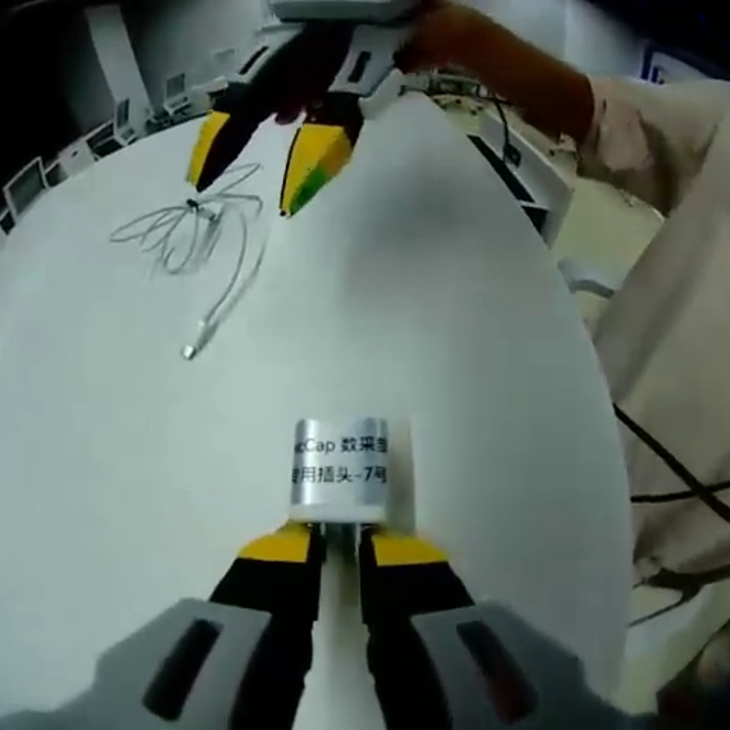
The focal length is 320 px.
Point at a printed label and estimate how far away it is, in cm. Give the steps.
Location: (341, 469)
Opposite edges: (294, 462), (387, 462)
Span in pixels = 387 - 294 = 93 px
Real span ≈ 3.4 cm
Depth = focal length · real span / span in pixels = 320 · 3.4 / 93 = 11.7 cm
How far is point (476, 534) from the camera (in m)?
0.121
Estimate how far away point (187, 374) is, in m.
0.176
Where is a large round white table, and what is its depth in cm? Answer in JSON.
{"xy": [432, 335], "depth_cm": 17.1}
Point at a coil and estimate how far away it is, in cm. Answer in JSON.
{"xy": [195, 207], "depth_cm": 22.2}
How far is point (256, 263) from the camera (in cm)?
21.4
